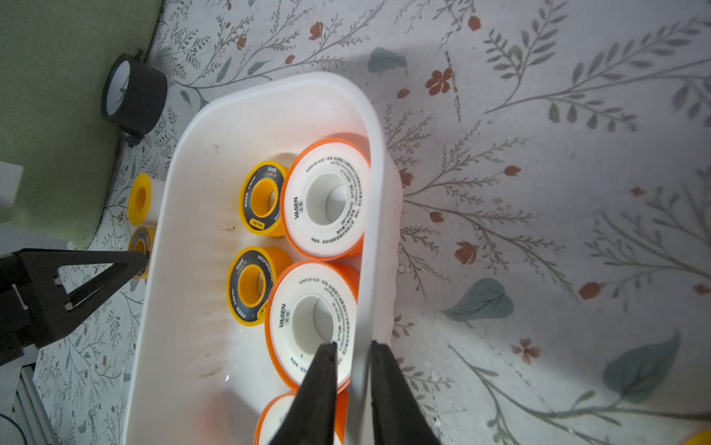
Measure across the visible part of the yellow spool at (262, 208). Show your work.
Actual span ≈ 4.9 cm
Edges: (261, 234), (264, 162)
Span in pixels = √((264 - 261)² + (234 - 162)²) = 72 px
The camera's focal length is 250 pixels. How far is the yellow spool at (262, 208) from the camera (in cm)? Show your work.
Depth = focal length · actual span / span in pixels = 250 · 4.9 / 72 = 17.0 cm
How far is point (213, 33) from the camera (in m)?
0.305
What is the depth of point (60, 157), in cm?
32.8
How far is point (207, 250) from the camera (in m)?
0.193
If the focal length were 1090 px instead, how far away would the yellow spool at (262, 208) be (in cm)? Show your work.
Depth = focal length · actual span / span in pixels = 1090 · 4.9 / 72 = 74.2 cm
